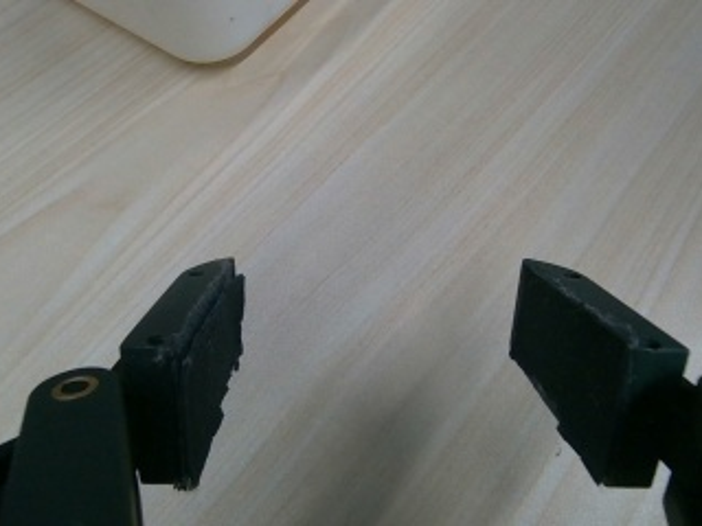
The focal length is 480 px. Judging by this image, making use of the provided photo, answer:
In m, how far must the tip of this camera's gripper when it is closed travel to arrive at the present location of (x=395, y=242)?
0.047

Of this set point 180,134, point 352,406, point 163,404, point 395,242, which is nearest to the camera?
point 163,404

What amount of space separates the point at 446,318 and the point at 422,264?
19 millimetres

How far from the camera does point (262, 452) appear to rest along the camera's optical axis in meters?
0.131

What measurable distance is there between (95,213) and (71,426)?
12.6 centimetres

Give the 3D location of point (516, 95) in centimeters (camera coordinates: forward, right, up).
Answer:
(18.3, 6.3, 6.4)

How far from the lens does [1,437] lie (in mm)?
134

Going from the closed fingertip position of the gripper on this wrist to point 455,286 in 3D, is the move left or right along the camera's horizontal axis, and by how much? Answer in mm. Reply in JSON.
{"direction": "right", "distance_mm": 27}

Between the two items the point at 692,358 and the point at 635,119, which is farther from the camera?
the point at 635,119

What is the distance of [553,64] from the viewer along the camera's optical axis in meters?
0.189

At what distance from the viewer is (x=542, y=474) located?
12.7 centimetres

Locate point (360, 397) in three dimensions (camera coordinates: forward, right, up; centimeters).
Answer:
(13.7, 0.3, -3.9)

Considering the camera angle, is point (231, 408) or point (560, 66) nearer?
point (231, 408)

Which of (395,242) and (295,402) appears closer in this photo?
(295,402)

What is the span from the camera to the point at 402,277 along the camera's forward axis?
0.152m

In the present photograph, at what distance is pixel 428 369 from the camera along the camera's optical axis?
0.459 ft

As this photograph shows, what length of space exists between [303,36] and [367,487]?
0.173 m

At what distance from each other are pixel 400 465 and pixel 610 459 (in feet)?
0.216

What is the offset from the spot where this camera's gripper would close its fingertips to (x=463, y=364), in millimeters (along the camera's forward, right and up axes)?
(26, 27, -22)

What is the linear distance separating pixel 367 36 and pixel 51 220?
142 mm

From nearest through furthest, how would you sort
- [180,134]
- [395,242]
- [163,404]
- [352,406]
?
[163,404] → [352,406] → [395,242] → [180,134]

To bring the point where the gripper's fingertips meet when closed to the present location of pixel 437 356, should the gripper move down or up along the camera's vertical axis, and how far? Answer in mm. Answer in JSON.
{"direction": "down", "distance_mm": 20}

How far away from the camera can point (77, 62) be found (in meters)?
0.197

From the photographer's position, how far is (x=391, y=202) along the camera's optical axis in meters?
0.164

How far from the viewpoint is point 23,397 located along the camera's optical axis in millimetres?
138

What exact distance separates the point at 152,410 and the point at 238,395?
0.232 ft

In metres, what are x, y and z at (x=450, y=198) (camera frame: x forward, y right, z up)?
(0.164, 0.034, 0.022)
